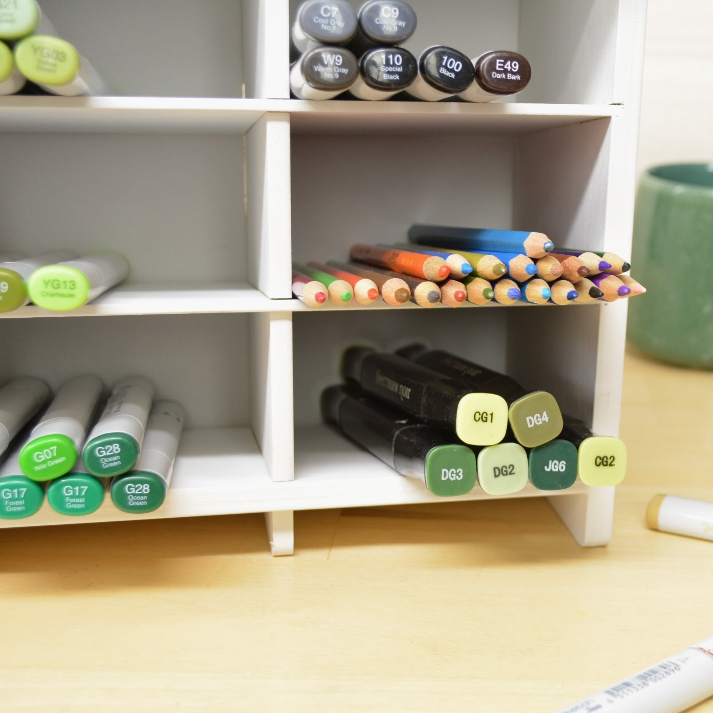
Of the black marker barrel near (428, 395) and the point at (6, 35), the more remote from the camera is the black marker barrel near (428, 395).
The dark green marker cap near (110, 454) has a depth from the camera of 31 cm.
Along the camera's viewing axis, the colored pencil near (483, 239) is 35 cm out.
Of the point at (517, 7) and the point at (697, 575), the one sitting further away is the point at (517, 7).
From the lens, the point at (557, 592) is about 33 cm away.
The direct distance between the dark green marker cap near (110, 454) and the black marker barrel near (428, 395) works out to 10 cm.
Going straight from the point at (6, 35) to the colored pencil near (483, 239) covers 15 cm.
